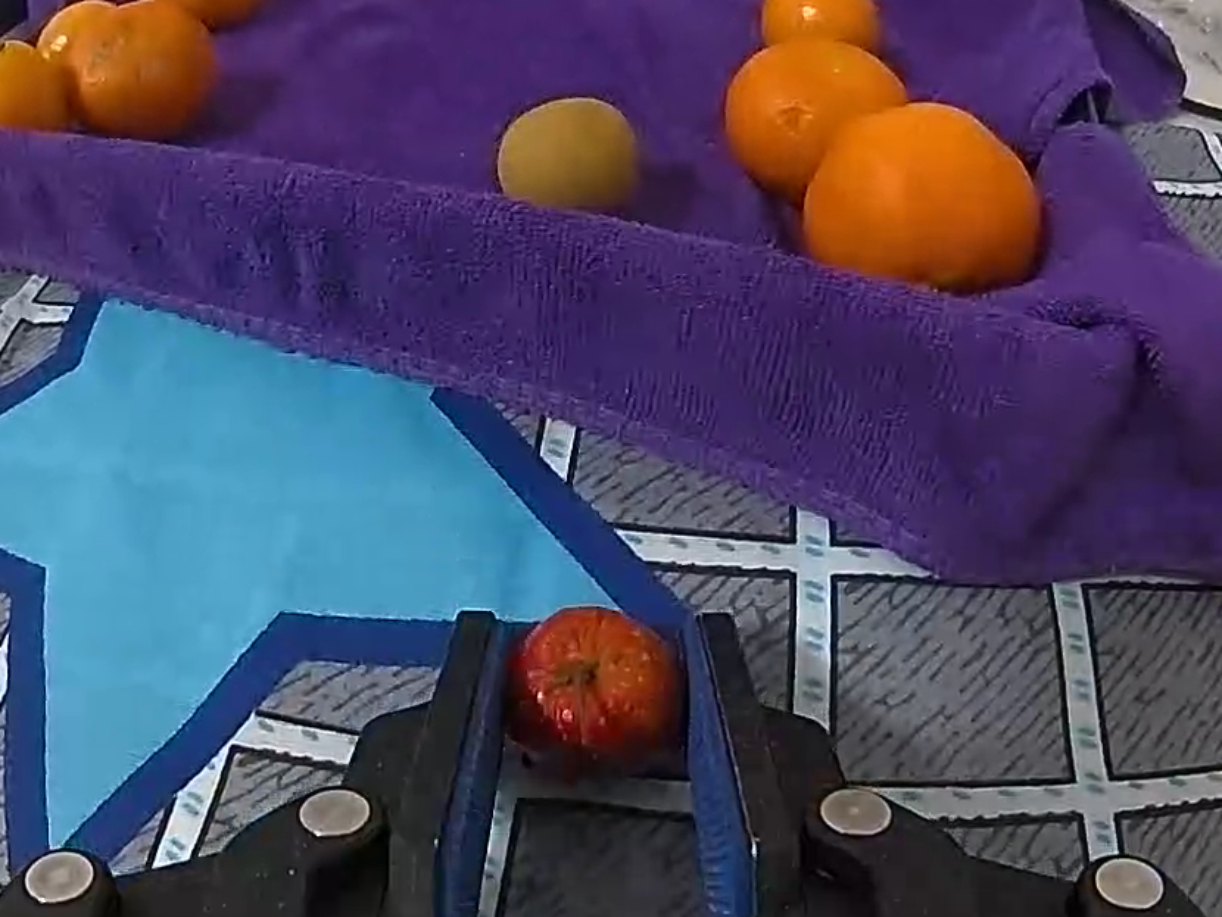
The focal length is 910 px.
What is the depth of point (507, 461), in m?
0.150
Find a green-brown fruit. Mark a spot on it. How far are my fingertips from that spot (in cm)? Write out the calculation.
Where the fingertips would meet: pixel (601, 658), depth ≈ 12.9 cm
Green-brown fruit: pixel (571, 155), depth ≈ 16.7 cm
Forward = object depth - fingertip depth = 16.7 - 12.9 = 3.8 cm
Right of the fingertips ≈ -0.5 cm
Down from the fingertips ≈ -8.4 cm
Total distance = √(forward² + right² + down²) = √(3.8² + (-0.5)² + (-8.4)²) = 9.2 cm
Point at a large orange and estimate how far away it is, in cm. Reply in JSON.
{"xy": [915, 195], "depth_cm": 14.0}
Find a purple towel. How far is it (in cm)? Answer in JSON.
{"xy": [1128, 408], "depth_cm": 11.7}
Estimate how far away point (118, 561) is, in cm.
13.8
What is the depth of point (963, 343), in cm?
11.8
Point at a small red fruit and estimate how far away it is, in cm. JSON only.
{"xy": [595, 680], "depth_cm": 10.6}
